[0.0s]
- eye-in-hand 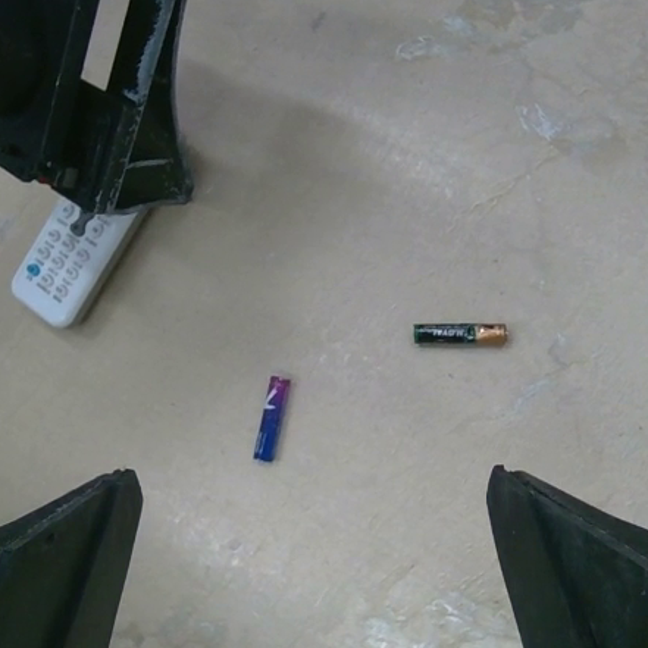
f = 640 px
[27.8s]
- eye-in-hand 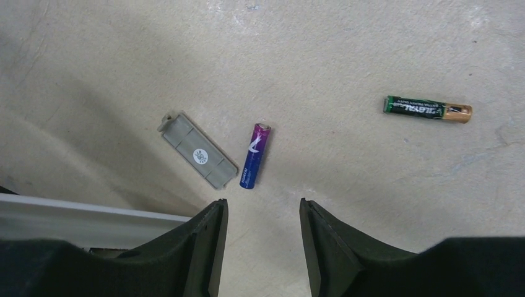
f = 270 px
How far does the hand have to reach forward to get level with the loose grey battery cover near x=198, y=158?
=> 4.2 cm
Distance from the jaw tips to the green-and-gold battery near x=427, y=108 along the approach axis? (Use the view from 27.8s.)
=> 3.2 cm
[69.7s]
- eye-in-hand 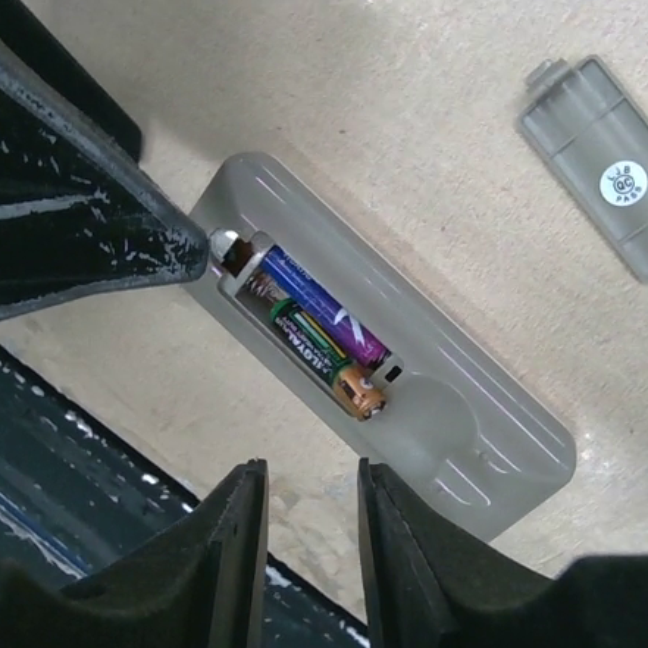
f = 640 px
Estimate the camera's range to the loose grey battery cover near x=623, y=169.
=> 16.1 cm
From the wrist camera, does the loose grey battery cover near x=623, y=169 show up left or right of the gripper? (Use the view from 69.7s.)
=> right
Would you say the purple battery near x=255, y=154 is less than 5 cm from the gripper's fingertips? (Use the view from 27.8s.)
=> yes
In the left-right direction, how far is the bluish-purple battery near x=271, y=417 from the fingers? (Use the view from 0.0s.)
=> left 2.3 cm
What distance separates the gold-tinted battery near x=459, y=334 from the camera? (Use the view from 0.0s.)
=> 30.0 cm
